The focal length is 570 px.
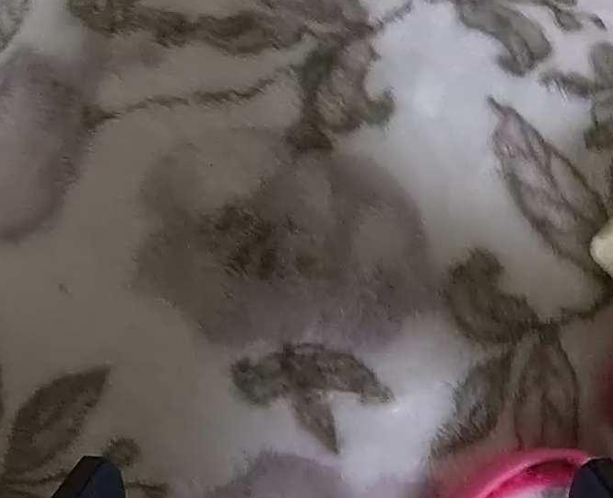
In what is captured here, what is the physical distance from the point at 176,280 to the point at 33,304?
3.8 centimetres

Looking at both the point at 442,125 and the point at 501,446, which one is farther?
the point at 442,125

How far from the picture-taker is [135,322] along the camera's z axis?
129 millimetres

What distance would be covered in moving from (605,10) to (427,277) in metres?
0.123

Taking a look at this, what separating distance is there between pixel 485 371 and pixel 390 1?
0.111 m

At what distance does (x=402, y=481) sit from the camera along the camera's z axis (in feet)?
0.392

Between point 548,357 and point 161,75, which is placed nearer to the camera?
point 548,357

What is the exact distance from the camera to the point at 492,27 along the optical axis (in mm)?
160

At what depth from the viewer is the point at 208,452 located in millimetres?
121

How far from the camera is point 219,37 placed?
154 mm

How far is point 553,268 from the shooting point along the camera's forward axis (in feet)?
0.448

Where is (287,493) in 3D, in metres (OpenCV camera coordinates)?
(-0.005, 0.054, 0.118)

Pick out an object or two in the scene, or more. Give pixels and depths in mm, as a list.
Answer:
- floral blanket (162, 135): 144 mm

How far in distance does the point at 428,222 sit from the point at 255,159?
0.151ft

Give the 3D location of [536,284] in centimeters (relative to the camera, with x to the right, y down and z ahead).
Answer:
(5.8, 0.8, 13.5)

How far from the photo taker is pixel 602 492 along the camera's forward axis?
88 millimetres

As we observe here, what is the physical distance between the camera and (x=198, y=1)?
0.518 ft

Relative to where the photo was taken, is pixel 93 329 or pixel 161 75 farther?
pixel 161 75
